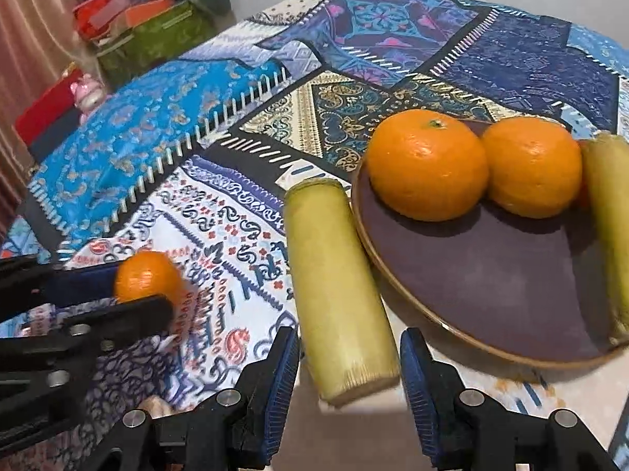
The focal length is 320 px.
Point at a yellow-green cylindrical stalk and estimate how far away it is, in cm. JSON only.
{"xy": [343, 319], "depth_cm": 12.0}
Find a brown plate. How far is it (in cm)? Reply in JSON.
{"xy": [516, 287], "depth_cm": 14.4}
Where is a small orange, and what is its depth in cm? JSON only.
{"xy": [426, 167], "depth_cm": 13.9}
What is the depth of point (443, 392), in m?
0.079
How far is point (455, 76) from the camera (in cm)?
27.8
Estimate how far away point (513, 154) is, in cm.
14.3
